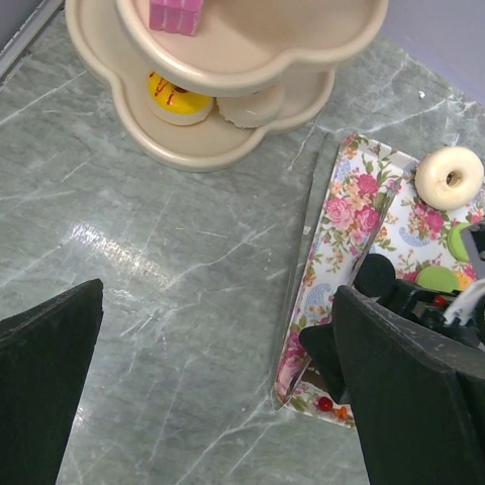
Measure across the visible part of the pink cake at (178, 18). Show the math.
True size ≈ 3.3 cm
Edges: (149, 18), (198, 18)
Size in the image = 198 − 149 = 49 px
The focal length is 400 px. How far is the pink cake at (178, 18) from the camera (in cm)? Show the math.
Distance = focal length × true size ÷ size in the image = 400 × 3.3 ÷ 49 = 26.9 cm
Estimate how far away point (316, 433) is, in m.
0.39
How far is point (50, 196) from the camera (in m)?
0.36
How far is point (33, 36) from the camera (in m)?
0.40
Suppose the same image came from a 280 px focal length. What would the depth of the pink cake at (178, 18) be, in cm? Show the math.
Distance = focal length × true size ÷ size in the image = 280 × 3.3 ÷ 49 = 18.9 cm
